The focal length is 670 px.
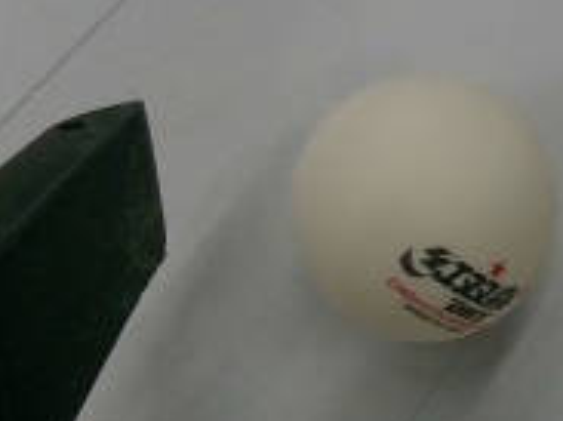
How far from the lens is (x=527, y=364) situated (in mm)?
112

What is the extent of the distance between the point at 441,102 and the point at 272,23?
0.05 meters

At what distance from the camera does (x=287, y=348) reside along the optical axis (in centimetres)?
11.8

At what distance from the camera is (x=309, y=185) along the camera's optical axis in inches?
3.64

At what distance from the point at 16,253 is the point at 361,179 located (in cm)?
4.0

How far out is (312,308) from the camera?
0.390 ft

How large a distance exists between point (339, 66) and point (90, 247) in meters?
0.07

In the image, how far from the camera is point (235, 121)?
128 millimetres

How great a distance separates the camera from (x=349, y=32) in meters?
0.13

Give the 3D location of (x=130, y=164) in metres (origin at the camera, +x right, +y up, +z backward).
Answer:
(-0.019, 0.006, -0.091)

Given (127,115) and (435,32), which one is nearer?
(127,115)

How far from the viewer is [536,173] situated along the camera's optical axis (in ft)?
0.29

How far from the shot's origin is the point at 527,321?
0.11 metres

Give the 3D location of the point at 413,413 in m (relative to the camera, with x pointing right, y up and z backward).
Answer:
(0.023, -0.035, -0.113)

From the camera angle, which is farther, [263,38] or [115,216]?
[263,38]

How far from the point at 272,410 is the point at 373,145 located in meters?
0.05
